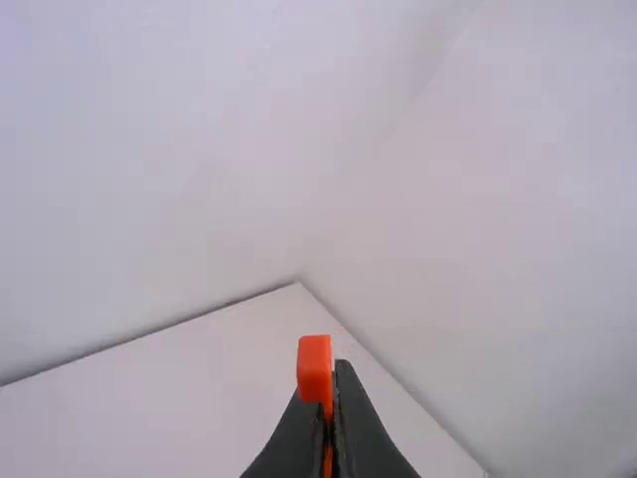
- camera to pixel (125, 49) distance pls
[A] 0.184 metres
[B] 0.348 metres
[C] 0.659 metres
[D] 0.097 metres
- B
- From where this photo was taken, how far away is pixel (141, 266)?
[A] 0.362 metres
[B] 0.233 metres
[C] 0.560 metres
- C
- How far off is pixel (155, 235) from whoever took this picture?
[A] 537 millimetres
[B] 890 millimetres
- A
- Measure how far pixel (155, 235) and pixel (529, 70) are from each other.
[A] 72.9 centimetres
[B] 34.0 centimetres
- A
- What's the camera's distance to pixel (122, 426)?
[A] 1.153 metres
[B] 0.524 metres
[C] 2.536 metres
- B
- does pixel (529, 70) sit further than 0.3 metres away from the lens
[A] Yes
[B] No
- A
